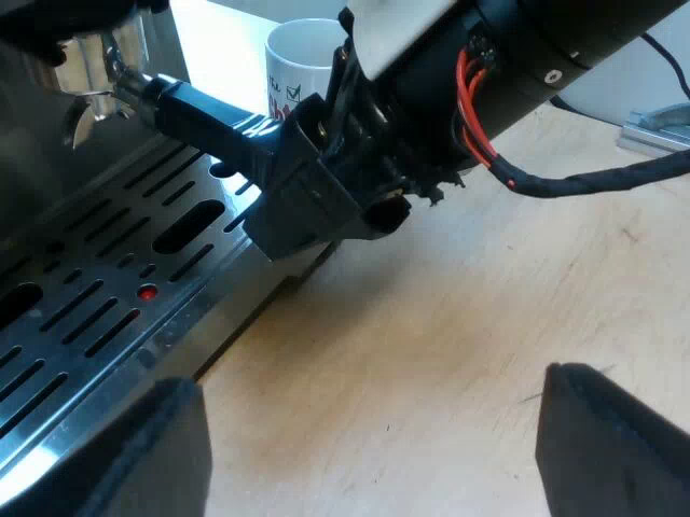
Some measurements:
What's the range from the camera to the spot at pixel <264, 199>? Looks like 27.9 centimetres.
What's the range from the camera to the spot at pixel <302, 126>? Looks like 24.8 centimetres.
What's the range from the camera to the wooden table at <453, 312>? Looks like 43.3 centimetres.
